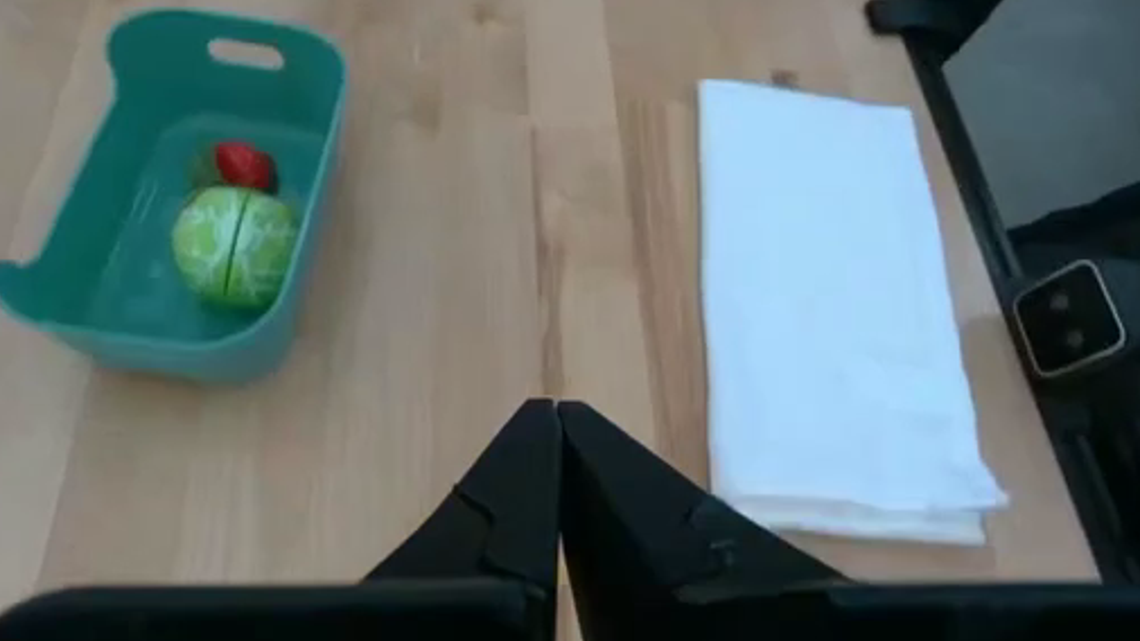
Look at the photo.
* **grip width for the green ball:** 4.6 cm
